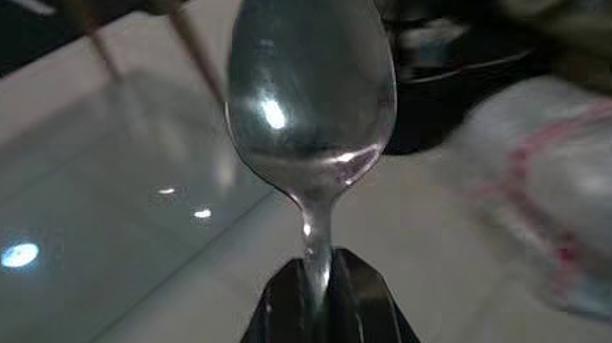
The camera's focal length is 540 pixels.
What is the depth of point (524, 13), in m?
1.026
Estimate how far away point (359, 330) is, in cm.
7.7
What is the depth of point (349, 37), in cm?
12.5
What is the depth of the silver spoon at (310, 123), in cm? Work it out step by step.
Real span ~ 3.8 cm
Endpoints: (228, 123), (392, 123)
Span in pixels = 392 - 228 = 164 px
Depth = focal length * real span / span in pixels = 540 * 3.8 / 164 = 12.5 cm
